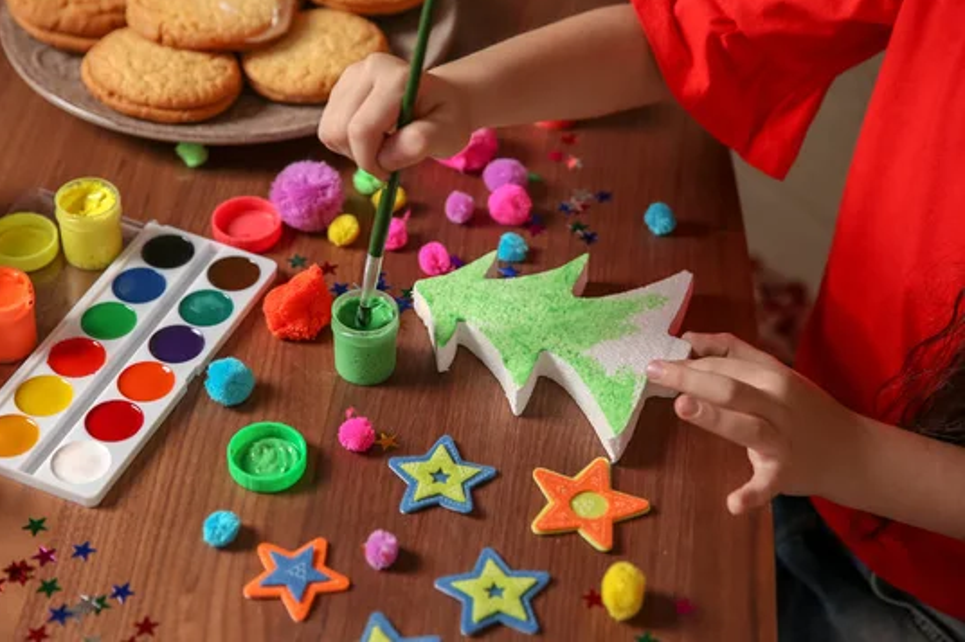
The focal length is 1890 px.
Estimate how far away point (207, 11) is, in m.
1.013
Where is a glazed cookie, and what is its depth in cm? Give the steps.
Position in the image: (209, 6)
Edge pixels: (126, 8), (294, 6)
Span in pixels = sqrt((294 - 126)^2 + (8 - 6)^2) = 168 px
Actual span ≈ 9.0 cm
Distance = focal length * actual span / span in pixels = 1890 * 9.0 / 168 = 101.2 cm
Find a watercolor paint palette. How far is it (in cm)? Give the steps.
Position in the image: (117, 364)
Edge pixels: (6, 475), (233, 249)
Span in pixels = sqrt((233 - 6)^2 + (475 - 249)^2) = 320 px
Actual span ≈ 14.8 cm
Distance = focal length * actual span / span in pixels = 1890 * 14.8 / 320 = 87.4 cm
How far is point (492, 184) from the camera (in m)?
0.983
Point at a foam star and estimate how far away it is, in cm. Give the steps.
Position in the image: (496, 594)
Edge pixels: (436, 585), (532, 601)
Span in pixels = sqrt((532 - 436)^2 + (601 - 585)^2) = 97 px
Actual span ≈ 4.1 cm
Distance = focal length * actual span / span in pixels = 1890 * 4.1 / 97 = 79.9 cm
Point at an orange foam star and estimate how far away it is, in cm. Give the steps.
Position in the image: (584, 504)
Edge pixels: (546, 499), (649, 511)
Span in pixels = sqrt((649 - 546)^2 + (511 - 499)^2) = 104 px
Actual span ≈ 4.5 cm
Distance = focal length * actual span / span in pixels = 1890 * 4.5 / 104 = 81.8 cm
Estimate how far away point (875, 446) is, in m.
0.869
